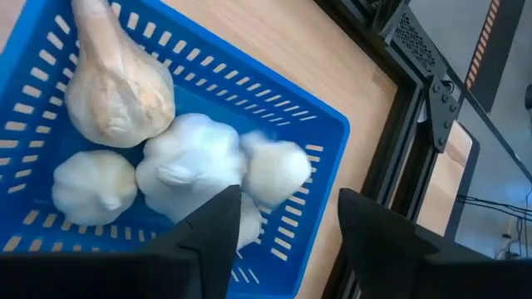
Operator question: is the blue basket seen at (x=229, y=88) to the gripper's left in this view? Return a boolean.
True
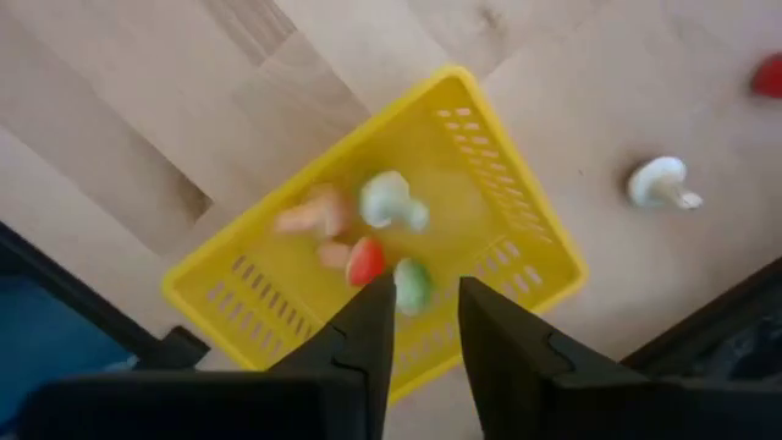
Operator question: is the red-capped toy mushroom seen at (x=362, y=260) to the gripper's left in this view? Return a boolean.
True
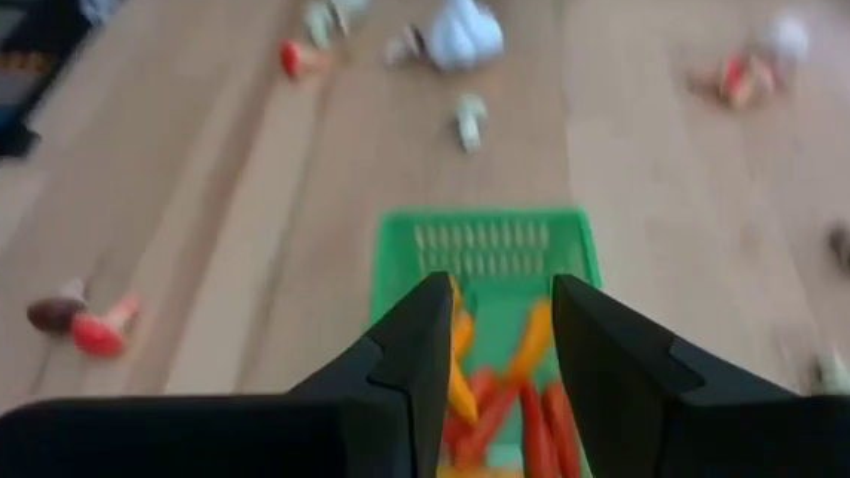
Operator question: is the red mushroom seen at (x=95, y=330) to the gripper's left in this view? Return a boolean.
True
